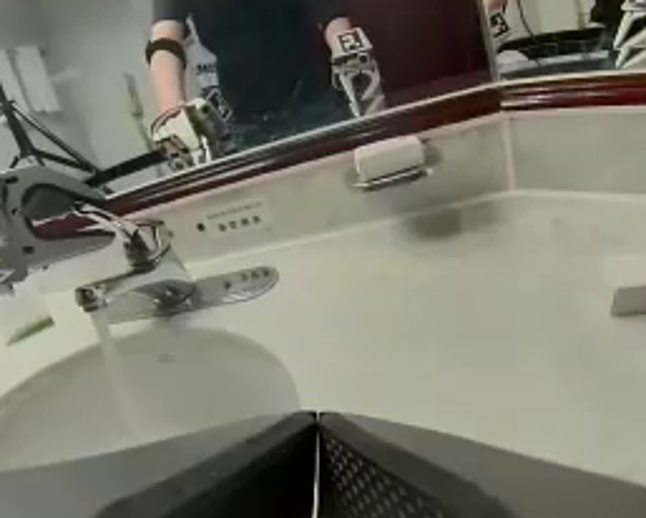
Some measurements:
What depth would a depth sensor at the camera report for pixel x=272, y=458?
(A) 40 mm
(B) 83 mm
(C) 20 mm
B

If I'm looking through this camera, how far away is pixel x=199, y=250?
(A) 1129 mm
(B) 530 mm
B

From the camera, how far is pixel x=501, y=89?
(A) 381 mm
(B) 713 mm
A

From where this photo was taken, how far away is pixel x=410, y=370?
(A) 121 mm
(B) 265 mm
B

Distance, pixel x=272, y=458 to pixel x=410, y=370?
(A) 108 mm
(B) 200 mm
B

Okay, how far behind pixel x=586, y=187 does pixel x=61, y=320 sit?
(A) 139 mm
(B) 97 mm
A

Camera-to-pixel x=285, y=230 range?
(A) 500 mm
(B) 1042 mm
A

